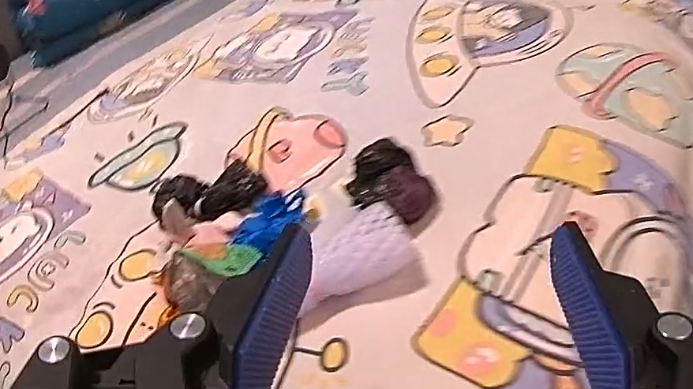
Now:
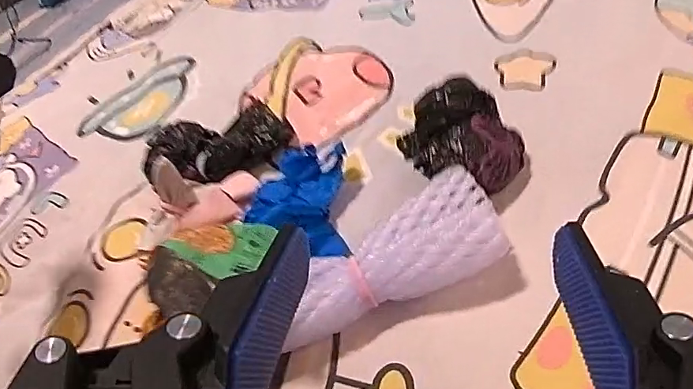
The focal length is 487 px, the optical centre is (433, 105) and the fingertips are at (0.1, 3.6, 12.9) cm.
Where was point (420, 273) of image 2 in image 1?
[353, 276]
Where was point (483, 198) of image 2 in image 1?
[399, 223]
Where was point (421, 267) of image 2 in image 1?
[354, 272]
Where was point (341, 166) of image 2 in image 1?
[303, 206]
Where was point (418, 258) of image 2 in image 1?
[352, 265]
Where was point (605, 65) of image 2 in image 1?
[509, 123]
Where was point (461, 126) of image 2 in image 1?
[386, 174]
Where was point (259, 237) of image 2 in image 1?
[244, 252]
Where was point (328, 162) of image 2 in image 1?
[293, 204]
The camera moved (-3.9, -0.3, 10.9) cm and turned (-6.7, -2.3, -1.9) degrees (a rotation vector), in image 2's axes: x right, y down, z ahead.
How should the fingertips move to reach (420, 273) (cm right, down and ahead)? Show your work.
Same point in image 1: (353, 276)
Lens distortion: too large to triangulate
Depth by eye ≈ 21.6 cm
Right of the camera ≈ -0.6 cm
Down from the camera ≈ 7.8 cm
Offset = (right, down, depth) - fingertips = (-0.6, 7.8, 21.6) - (0.1, 3.6, 12.9) = (-0.7, 4.2, 8.7) cm
Between the fingers? no
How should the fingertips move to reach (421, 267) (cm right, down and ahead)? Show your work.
Same point in image 1: (354, 272)
Lens distortion: small
Without the rotation = (354, 272) rotated by (6.7, 2.3, 1.9) degrees = (372, 208)
Shift in y = 208 - 267 = -59 px
Pixels from centre = 208 - 105 = 103 px
Depth = (focal length * move down - pixels from centre * move ahead) / shift = (487 * (-0.3) - 103 * 10.9) / (-59) = (-146.1 - 1122.7) / (-59) = -1268.8 / (-59) = 21.5 cm
Right of the camera ≈ -0.5 cm
Down from the camera ≈ 7.4 cm
Offset = (right, down, depth) - fingertips = (-0.5, 7.4, 21.5) - (0.1, 3.6, 12.9) = (-0.6, 3.8, 8.6) cm
Between the fingers? no
